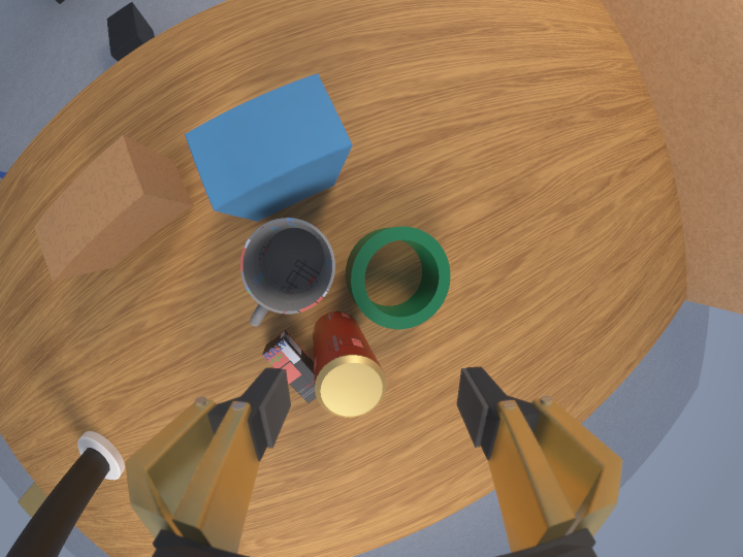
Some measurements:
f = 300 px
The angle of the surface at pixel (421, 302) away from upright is 1 deg.
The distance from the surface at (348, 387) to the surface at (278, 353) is 120 mm.
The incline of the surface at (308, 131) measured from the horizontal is 0 deg.
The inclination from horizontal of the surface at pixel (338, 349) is 90 deg.
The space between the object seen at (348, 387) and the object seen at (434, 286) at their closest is 14 mm.
